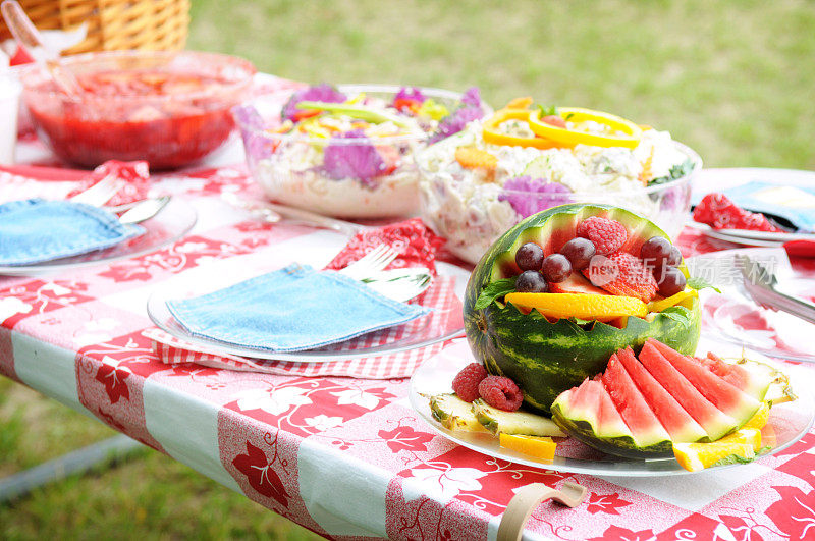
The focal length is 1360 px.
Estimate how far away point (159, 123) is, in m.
1.562
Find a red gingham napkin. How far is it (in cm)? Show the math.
Position in the image: (354, 366)
Opposite edges: (161, 360), (460, 326)
Size in the image = √((460 − 161)² + (360 − 326)²) = 301 px
Physical size ≈ 24.0 cm
Depth = focal length × physical size / size in the image = 1360 × 24.0 / 301 = 108.4 cm
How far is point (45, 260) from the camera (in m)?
1.275
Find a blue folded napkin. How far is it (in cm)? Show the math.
Position in the image: (291, 311)
Opposite edges: (173, 315), (428, 309)
Size in the image = √((428 − 173)² + (315 − 309)²) = 255 px
Physical size ≈ 21.0 cm
Depth = focal length × physical size / size in the image = 1360 × 21.0 / 255 = 112.0 cm
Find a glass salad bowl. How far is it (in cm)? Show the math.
Position in the image: (545, 182)
Opposite edges: (421, 191), (700, 168)
Size in the image = √((700 − 421)² + (191 − 168)²) = 280 px
Physical size ≈ 25.6 cm
Depth = focal length × physical size / size in the image = 1360 × 25.6 / 280 = 124.3 cm
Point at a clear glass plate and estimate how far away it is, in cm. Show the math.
Position in the image: (324, 354)
Opposite edges: (147, 311), (462, 332)
Size in the image = √((462 − 147)² + (332 − 311)²) = 316 px
Physical size ≈ 25.9 cm
Depth = focal length × physical size / size in the image = 1360 × 25.9 / 316 = 111.5 cm
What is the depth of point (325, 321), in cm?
110.8
